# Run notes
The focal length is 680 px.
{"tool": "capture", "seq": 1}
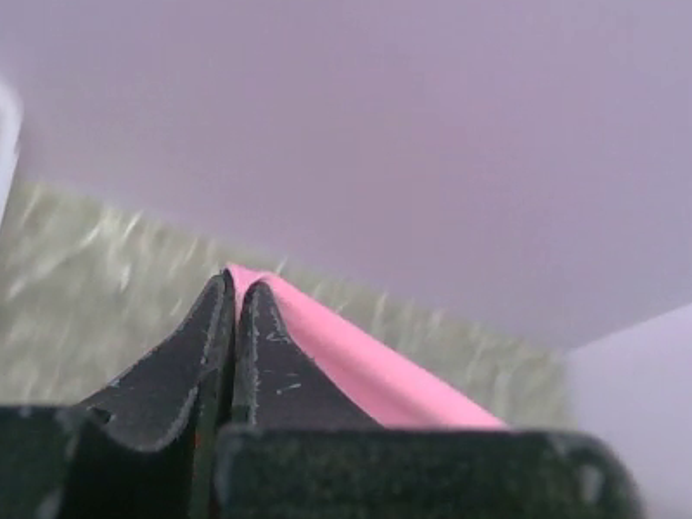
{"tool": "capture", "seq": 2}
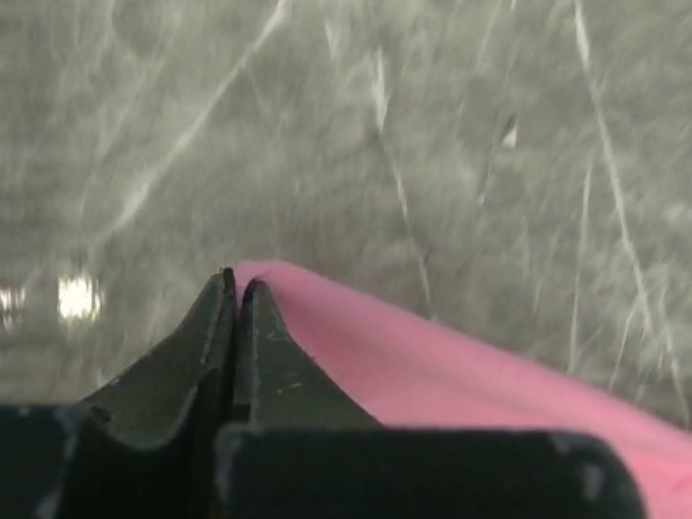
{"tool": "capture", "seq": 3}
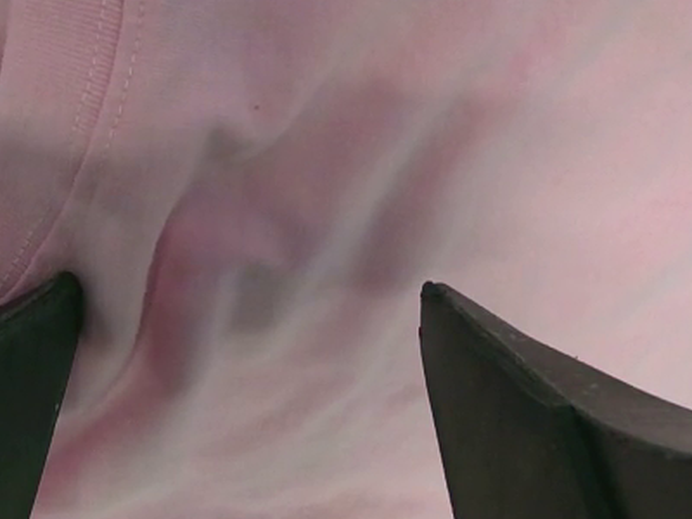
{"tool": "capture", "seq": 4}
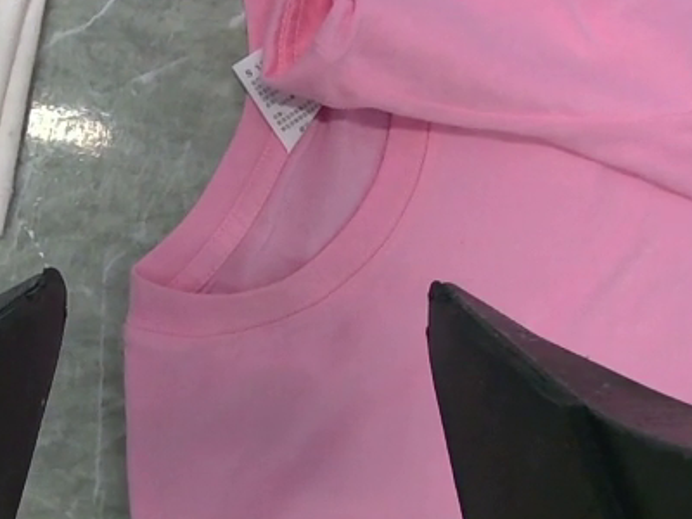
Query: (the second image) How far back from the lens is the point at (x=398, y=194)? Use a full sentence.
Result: The depth of the point at (x=398, y=194) is 27.6 cm.
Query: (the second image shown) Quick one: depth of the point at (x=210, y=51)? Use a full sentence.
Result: From the look of it, the point at (x=210, y=51) is 25.4 cm from the camera.
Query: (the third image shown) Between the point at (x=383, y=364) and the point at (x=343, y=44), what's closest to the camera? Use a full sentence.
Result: Of the point at (x=383, y=364) and the point at (x=343, y=44), the one in front from the camera's view is the point at (x=343, y=44).
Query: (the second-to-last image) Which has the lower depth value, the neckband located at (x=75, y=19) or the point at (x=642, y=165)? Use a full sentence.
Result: Weighing the neckband located at (x=75, y=19) against the point at (x=642, y=165) for camera distance, the nearer is the neckband located at (x=75, y=19).
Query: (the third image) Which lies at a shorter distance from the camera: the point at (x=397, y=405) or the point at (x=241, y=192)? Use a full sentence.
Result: When the point at (x=397, y=405) and the point at (x=241, y=192) are compared by distance to the camera, the closer is the point at (x=241, y=192).
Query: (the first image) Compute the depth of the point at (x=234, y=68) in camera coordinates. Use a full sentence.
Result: The distance from the camera to the point at (x=234, y=68) is 54.3 cm.
